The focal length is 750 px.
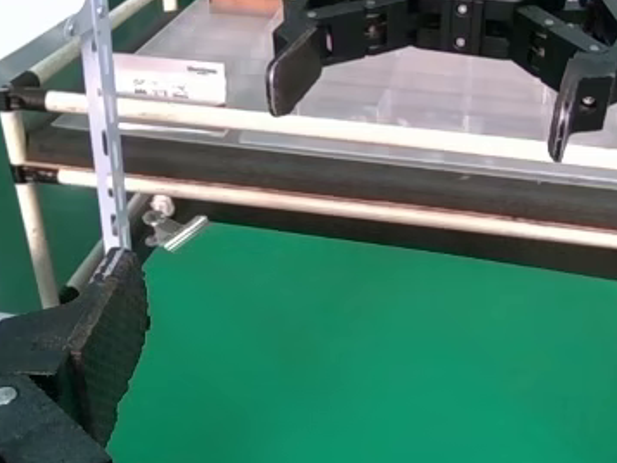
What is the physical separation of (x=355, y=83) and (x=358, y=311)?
0.576m

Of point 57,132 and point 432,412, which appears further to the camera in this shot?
point 57,132

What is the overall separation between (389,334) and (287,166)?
0.396m

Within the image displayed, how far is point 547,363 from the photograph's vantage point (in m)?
0.642

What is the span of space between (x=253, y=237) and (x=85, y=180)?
37.4 centimetres

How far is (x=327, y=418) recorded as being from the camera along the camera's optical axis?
587 millimetres

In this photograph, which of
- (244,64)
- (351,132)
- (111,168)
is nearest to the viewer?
(111,168)

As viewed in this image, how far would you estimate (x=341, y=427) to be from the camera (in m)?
0.580

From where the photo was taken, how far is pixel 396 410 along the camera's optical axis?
1.951 ft

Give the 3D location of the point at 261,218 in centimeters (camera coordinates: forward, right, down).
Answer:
(105.1, -6.3, -1.8)

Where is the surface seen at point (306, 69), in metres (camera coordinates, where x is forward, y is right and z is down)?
(0.311, 0.000, -0.067)

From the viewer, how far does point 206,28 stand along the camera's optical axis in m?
1.353

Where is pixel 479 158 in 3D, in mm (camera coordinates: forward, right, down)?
(989, 228, -98)

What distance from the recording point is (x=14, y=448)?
0.100m

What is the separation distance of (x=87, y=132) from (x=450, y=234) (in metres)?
0.526

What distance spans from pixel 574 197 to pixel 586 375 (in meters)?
0.367

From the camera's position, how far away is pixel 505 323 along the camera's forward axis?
2.244ft

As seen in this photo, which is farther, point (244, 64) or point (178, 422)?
point (244, 64)

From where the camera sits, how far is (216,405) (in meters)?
0.596

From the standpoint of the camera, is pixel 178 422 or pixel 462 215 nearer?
pixel 178 422

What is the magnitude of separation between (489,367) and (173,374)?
26.6 cm

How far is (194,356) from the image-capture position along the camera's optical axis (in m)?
0.642

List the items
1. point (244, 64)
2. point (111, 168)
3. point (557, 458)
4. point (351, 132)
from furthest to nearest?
point (244, 64) → point (351, 132) → point (111, 168) → point (557, 458)
